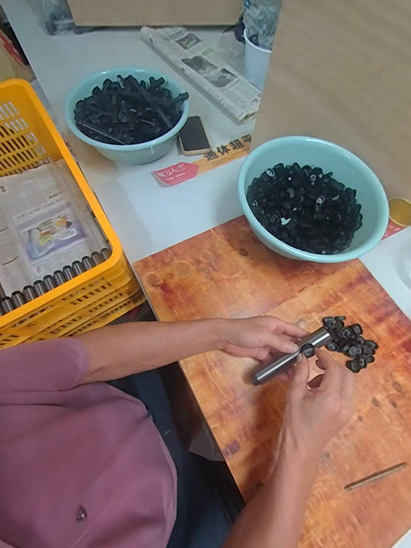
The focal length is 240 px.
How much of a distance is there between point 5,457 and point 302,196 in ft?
2.08

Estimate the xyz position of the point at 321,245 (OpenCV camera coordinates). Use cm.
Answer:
(24.7, -6.1, 49.8)

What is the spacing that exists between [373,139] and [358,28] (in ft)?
0.63

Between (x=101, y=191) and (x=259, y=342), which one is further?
(x=101, y=191)

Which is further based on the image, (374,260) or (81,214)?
(81,214)

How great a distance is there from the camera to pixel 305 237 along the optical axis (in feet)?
1.68

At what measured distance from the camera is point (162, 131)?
57.8cm

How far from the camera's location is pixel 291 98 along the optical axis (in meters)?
0.50

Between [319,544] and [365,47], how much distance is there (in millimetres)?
785

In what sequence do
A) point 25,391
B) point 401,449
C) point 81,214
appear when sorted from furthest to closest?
point 81,214
point 401,449
point 25,391

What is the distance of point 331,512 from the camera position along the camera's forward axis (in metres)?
0.36

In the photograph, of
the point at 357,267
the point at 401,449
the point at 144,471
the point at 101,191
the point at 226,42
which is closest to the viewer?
the point at 144,471

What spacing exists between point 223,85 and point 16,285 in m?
0.85

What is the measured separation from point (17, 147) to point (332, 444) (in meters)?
1.08

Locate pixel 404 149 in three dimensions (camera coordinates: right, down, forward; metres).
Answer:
(0.407, -0.256, 0.482)

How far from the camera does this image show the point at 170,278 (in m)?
0.49

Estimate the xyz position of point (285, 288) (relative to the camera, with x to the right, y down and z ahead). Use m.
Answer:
(0.170, 0.032, 0.497)

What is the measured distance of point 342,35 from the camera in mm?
393

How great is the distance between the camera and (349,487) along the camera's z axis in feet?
1.24

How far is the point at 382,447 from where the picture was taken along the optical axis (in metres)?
0.40

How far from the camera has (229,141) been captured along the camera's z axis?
0.68m

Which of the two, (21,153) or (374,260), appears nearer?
(374,260)

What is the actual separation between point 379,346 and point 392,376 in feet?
0.19
